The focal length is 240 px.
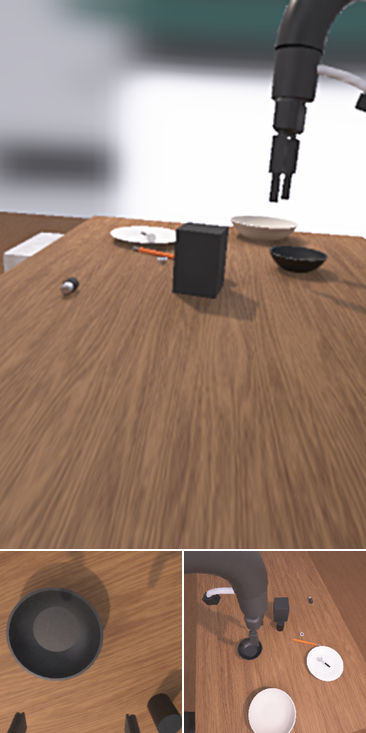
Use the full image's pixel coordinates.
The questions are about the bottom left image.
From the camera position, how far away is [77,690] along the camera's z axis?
0.301 m

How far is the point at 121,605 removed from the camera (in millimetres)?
268

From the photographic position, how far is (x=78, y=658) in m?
0.270

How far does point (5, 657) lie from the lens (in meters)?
0.281

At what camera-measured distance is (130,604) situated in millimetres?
269

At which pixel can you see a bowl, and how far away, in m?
(54,634), 0.271 m

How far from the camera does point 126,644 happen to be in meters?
0.284

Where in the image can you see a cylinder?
(164,715)

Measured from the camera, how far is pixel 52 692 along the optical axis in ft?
0.983
